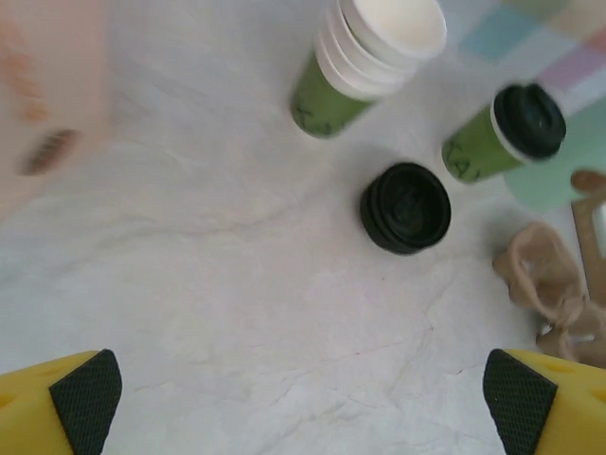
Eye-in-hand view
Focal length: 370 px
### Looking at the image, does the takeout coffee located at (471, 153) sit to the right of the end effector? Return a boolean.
True

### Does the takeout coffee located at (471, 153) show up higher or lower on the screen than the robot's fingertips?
Higher

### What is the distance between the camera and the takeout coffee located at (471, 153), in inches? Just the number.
16.5

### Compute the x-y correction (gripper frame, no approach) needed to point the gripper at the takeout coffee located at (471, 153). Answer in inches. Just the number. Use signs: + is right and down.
7.7, 1.4

